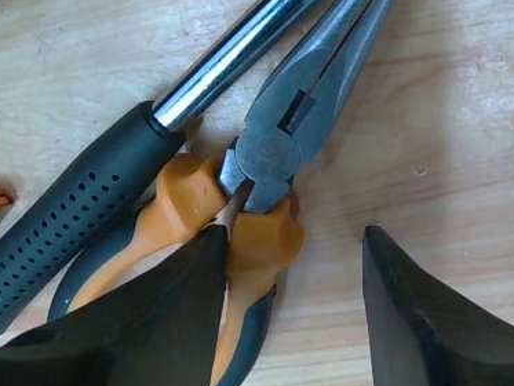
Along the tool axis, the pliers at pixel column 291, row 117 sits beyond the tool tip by 0.3 in.
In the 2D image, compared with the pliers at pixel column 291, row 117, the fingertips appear lower.
